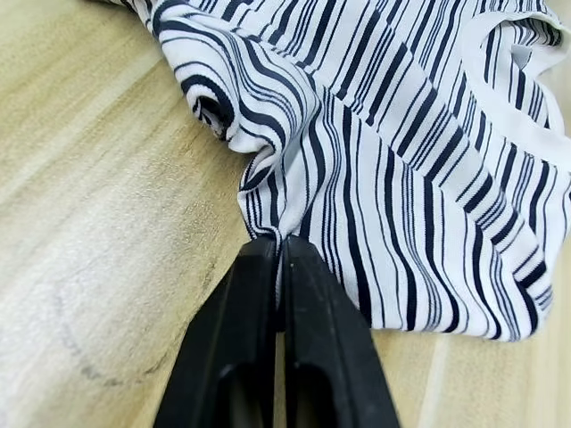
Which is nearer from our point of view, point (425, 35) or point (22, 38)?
point (22, 38)

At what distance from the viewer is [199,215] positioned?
0.097 metres

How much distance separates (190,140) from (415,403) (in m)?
0.130

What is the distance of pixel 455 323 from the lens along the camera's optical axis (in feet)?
0.354

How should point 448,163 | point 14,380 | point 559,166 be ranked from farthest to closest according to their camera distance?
point 559,166, point 448,163, point 14,380

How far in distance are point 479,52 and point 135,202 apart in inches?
8.63

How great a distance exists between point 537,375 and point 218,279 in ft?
0.520

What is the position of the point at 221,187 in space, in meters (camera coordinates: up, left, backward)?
(0.015, 0.025, -0.101)

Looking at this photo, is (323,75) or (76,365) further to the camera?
(323,75)

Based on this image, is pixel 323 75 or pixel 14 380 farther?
pixel 323 75

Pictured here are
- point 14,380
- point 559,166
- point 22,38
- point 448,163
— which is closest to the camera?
point 14,380

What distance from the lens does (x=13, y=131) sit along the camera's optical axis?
0.082 meters

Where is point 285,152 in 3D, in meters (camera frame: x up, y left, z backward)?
(0.030, 0.001, -0.105)

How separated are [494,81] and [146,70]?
200mm

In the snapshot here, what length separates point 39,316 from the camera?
73mm

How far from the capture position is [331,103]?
0.123 m

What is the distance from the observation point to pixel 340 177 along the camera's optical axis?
0.112 m

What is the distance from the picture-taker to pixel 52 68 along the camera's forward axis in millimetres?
94

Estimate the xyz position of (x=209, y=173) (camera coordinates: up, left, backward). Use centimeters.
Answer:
(2.1, 3.0, -10.2)

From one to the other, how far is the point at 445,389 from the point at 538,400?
60 millimetres

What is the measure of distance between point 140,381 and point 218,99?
3.46 inches

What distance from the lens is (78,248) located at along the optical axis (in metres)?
0.082

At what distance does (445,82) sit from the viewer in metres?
0.154
